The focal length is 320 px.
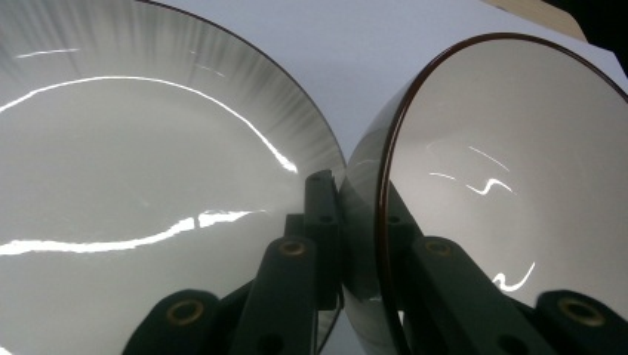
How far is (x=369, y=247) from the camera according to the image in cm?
7.4

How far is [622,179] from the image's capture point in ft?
0.43

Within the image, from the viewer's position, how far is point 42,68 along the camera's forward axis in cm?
13.2

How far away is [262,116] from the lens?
0.564ft

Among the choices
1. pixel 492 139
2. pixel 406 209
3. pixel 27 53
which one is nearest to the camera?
pixel 406 209

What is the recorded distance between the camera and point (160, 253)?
0.14 m

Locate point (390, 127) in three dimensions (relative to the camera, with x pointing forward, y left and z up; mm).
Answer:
(81, -19, 13)

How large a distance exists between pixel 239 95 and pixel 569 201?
0.17m

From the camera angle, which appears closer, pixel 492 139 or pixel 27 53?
pixel 27 53

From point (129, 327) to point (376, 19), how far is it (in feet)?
0.90

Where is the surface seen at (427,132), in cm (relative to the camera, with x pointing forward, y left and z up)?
(14.6, -5.1, 2.0)

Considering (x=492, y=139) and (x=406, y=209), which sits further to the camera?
(x=492, y=139)

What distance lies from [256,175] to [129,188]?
59 mm

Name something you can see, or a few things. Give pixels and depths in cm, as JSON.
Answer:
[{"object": "bowl", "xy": [510, 169], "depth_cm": 16.3}]

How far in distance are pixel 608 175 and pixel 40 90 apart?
243 millimetres

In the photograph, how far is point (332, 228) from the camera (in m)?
0.08

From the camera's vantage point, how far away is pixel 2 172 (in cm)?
12.6

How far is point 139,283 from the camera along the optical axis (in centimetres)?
13.5
